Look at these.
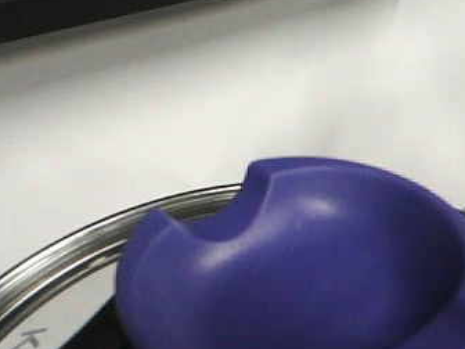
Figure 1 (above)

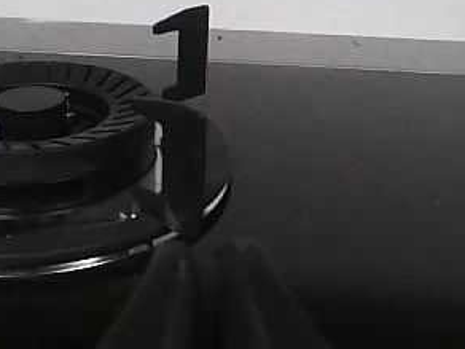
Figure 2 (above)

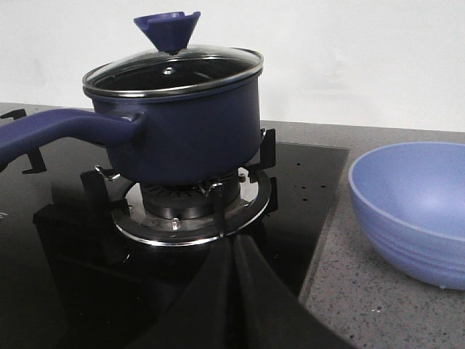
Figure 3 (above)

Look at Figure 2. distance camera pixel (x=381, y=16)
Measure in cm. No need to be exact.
60 centimetres
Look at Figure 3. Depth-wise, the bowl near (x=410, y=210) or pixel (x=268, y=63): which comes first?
the bowl near (x=410, y=210)
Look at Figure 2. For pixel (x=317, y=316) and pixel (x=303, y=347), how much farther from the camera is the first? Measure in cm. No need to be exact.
19 centimetres
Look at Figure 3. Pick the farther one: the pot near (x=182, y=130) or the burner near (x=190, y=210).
the burner
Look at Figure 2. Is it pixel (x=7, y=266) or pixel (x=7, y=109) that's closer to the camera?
pixel (x=7, y=266)
